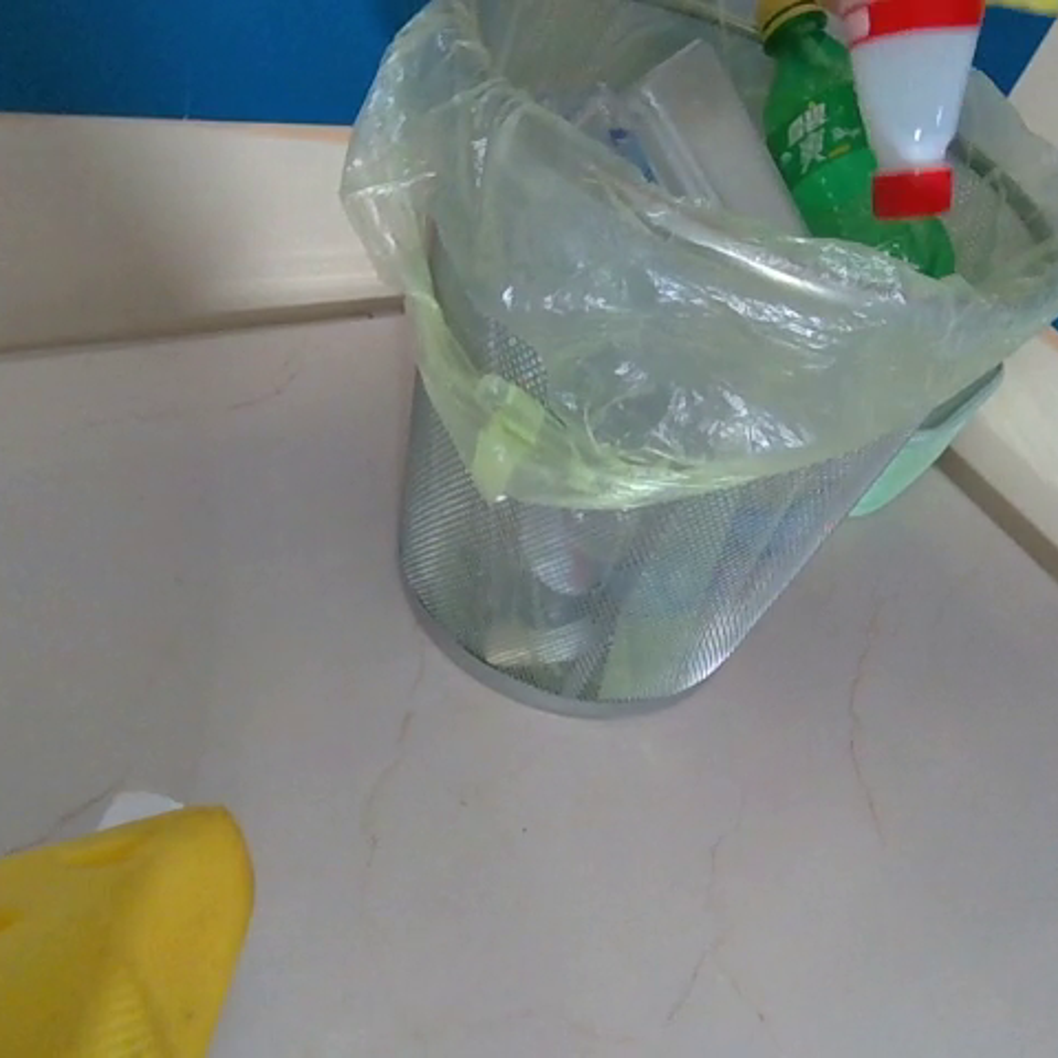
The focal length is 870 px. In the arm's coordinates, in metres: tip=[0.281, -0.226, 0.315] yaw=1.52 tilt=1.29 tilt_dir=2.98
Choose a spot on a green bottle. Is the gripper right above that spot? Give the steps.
Green bottle: at (814, 131)
Spot straight below the gripper: below the picture
Gap right in the picture ≈ 0.089 m
Gap up in the picture ≈ 0.373 m
Picture right, in the arm's axes = (cos(yaw), sin(yaw)) = (cos(1.52), sin(1.52)) = (0.051, 0.999)
Picture up, in the arm's axes = (-sin(yaw), cos(yaw)) = (-0.999, 0.051)
Move = gap right * picture right + gap up * picture up = 0.089 * (0.051, 0.999) + 0.373 * (-0.999, 0.051) = (-0.368, 0.108) m
New position = tip + move = (0.281, -0.226) + (-0.368, 0.108) = (-0.087, -0.118) m
Length of the move = sqrt((-0.368)^2 + 0.108^2) = 0.384 m
Lined up (within 0.02 m)? 0.384 >= 0.02, so no
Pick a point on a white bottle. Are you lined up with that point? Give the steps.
White bottle: at (913, 45)
Spot straight below the gripper: below the picture
Gap right in the picture ≈ 0.097 m
Gap up in the picture ≈ 0.324 m
Picture right, in the arm's axes = (cos(yaw), sin(yaw)) = (cos(1.52), sin(1.52)) = (0.051, 0.999)
Picture up, in the arm's axes = (-sin(yaw), cos(yaw)) = (-0.999, 0.051)
Move = gap right * picture right + gap up * picture up = 0.097 * (0.051, 0.999) + 0.324 * (-0.999, 0.051) = (-0.319, 0.113) m
New position = tip + move = (0.281, -0.226) + (-0.319, 0.113) = (-0.038, -0.113) m
Length of the move = sqrt((-0.319)^2 + 0.113^2) = 0.338 m
Lined up (within 0.02 m)? 0.338 >= 0.02, so no
